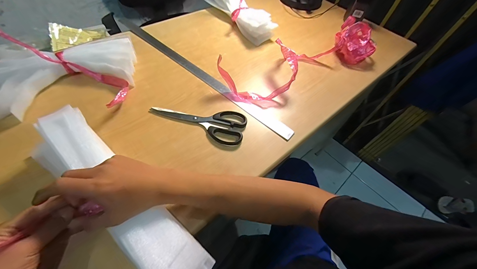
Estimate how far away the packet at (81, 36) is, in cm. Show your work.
Edge pixels: (50, 44), (105, 28)
Physical size ≈ 19.4 cm
Size in pixels = √((105 − 50)² + (44 − 28)²) = 57 px
Focal length ≈ 200 px
Depth = focal length × physical size ÷ size in pixels = 200 × 19.4 ÷ 57 = 68.1 cm
